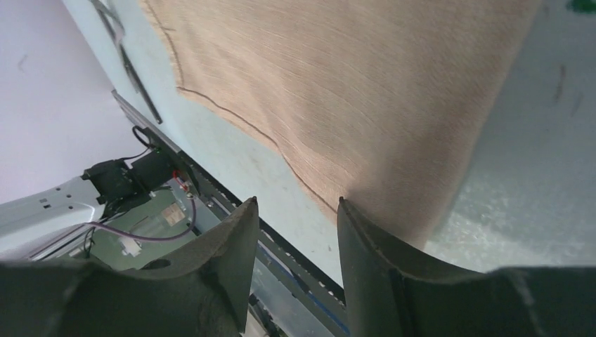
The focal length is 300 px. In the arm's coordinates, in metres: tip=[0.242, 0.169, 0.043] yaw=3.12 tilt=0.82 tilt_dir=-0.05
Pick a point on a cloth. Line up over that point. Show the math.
Cloth: at (356, 82)
Where the gripper would land: (328, 179)
Gap right in the image ≈ 0.004 m
Gap up in the image ≈ 0.058 m
Image right, in the arm's axes = (cos(yaw), sin(yaw)) = (cos(3.12), sin(3.12)) = (-1.000, 0.022)
Image up, in the arm's axes = (-sin(yaw), cos(yaw)) = (-0.022, -1.000)
Move = gap right · image right + gap up · image up = 0.004 · (-1.000, 0.022) + 0.058 · (-0.022, -1.000) = (-0.005, -0.058) m
Goal = tip + move = (0.242, 0.169) + (-0.005, -0.058) = (0.237, 0.111) m
Distance to move = √((-0.005)² + (-0.058)²) = 0.058 m
Lined up before moving (within 0.02 m)? 0.058 ≥ 0.02, so no
